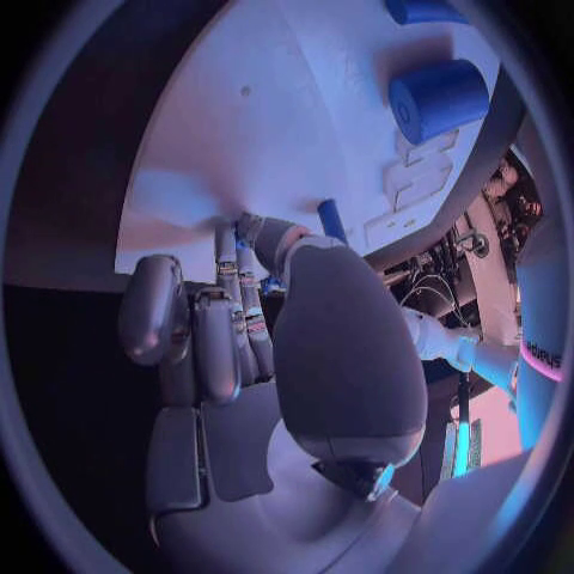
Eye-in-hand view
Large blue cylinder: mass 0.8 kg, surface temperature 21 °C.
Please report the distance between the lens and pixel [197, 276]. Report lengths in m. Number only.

0.205

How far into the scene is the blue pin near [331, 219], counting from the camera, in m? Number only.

0.123

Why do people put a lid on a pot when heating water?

A lid traps heat and steam, so the water boils faster and uses less energy.

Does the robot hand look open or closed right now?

The fingers look partly closed, with the fingertips brought together near the table.

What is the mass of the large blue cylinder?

0.8 kg

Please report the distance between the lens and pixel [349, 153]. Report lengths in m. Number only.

0.098

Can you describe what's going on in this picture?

A grey and white robotic hand reaches toward a pale tabletop that holds some blue cylindrical objects. The view is round with dark edges, and cables and other equipment can be seen off to the right.

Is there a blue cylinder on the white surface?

Yes, there is a blue cylinder on the white surface.

